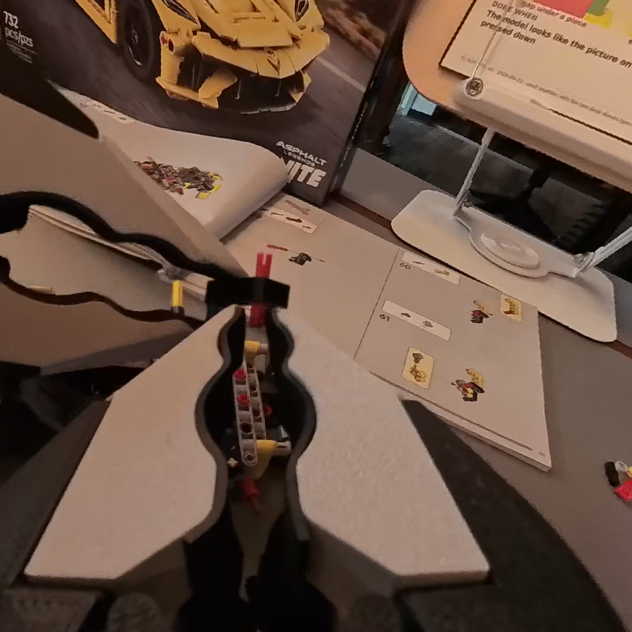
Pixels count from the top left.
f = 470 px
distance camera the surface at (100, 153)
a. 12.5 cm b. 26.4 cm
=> a
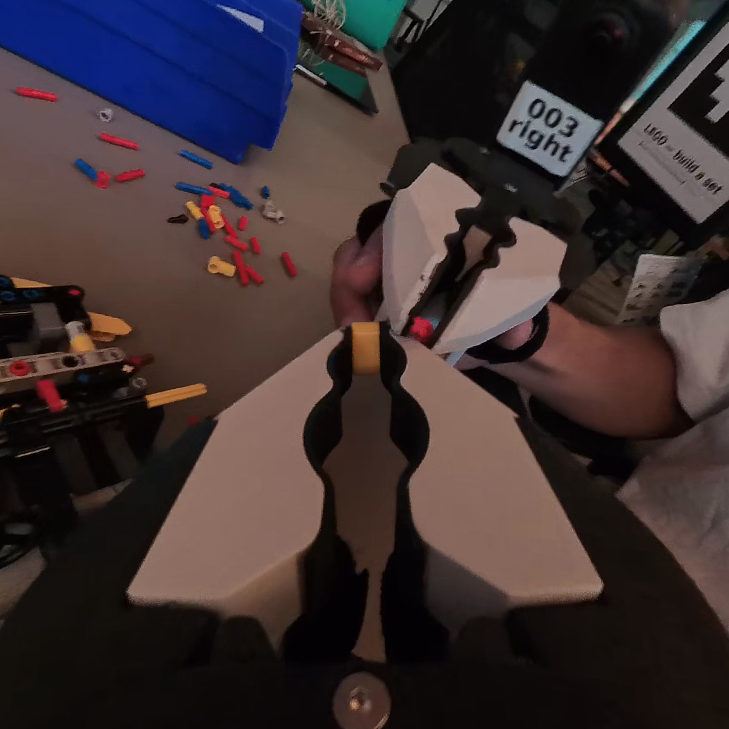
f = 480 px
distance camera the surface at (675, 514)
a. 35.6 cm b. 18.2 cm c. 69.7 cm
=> a
